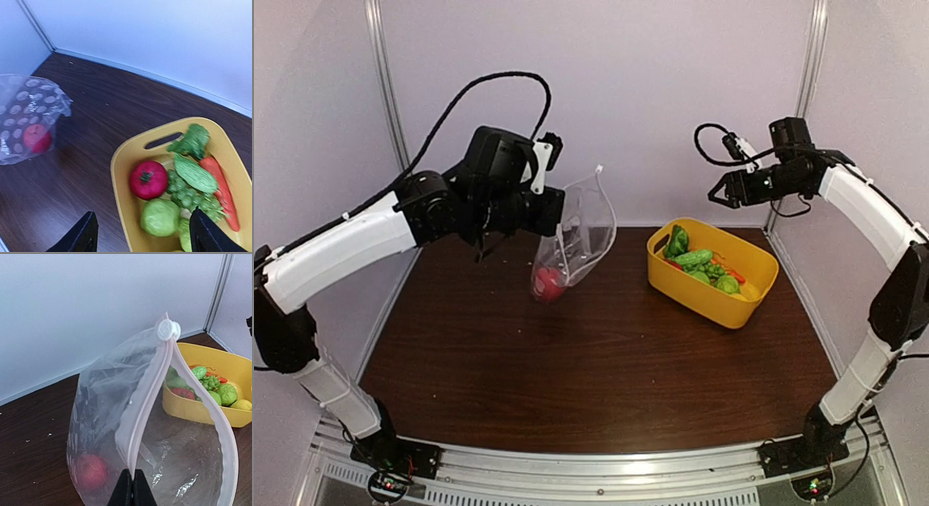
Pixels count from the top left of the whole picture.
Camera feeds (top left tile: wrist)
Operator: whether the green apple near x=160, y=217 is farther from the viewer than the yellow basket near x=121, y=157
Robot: No.
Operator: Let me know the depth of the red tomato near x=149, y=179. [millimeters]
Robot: 321 mm from the camera.
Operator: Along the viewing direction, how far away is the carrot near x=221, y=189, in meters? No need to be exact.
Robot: It's about 0.30 m away.
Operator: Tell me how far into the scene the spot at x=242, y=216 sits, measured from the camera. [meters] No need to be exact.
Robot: About 0.26 m from the camera.
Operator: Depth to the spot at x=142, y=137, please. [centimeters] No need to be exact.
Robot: Around 32 cm.
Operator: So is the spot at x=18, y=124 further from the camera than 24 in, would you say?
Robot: No.
